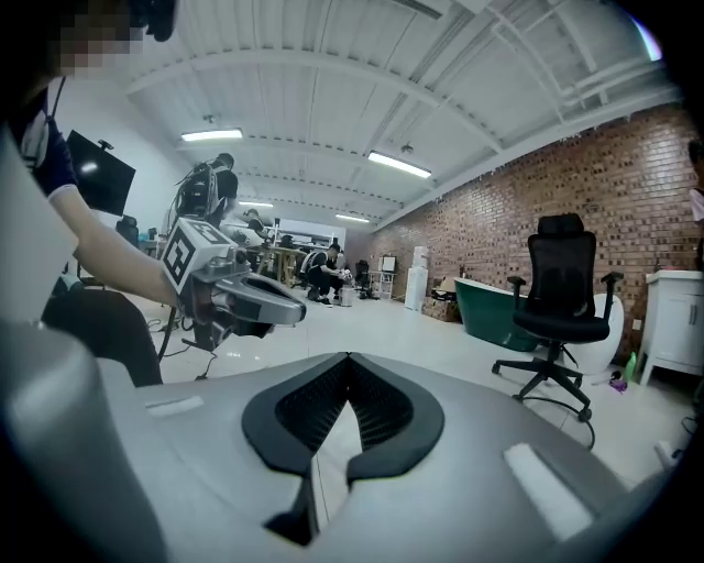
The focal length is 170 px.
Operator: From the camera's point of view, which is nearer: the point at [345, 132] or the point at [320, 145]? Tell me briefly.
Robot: Should be the point at [345, 132].
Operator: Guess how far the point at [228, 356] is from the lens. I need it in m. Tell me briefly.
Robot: 0.77 m from the camera.
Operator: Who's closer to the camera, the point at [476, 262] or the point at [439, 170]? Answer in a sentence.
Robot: The point at [476, 262] is the nearer one.
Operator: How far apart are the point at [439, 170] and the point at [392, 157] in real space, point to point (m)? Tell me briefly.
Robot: Around 1.34 m.
